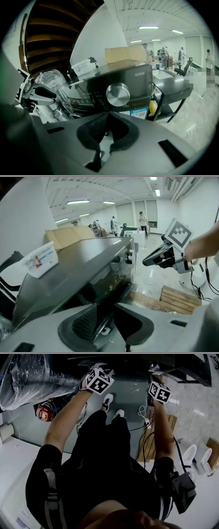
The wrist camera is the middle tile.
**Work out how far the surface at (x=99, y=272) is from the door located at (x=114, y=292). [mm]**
111 mm.

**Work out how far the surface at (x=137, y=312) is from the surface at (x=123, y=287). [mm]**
237 mm.

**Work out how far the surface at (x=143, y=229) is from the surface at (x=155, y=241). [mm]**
1034 mm.

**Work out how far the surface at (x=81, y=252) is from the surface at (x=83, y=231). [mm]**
658 mm.

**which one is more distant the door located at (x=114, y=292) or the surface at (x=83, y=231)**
The surface at (x=83, y=231).

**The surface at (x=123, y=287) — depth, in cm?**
28.4 cm.

